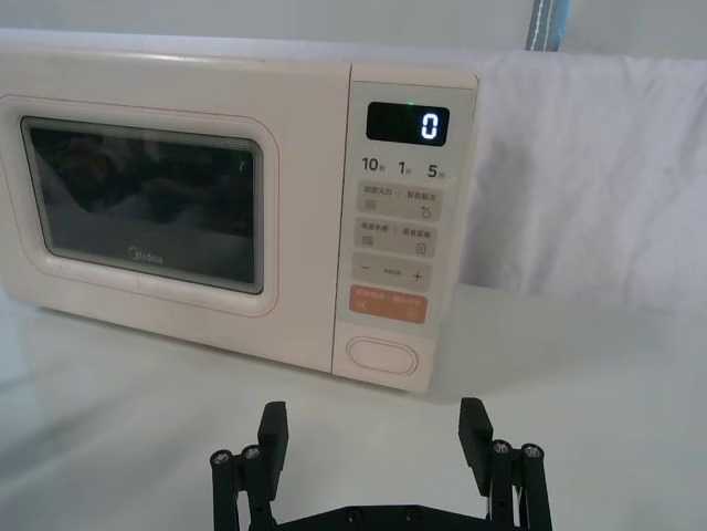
The physical length of the button comes to roughly 2 in.
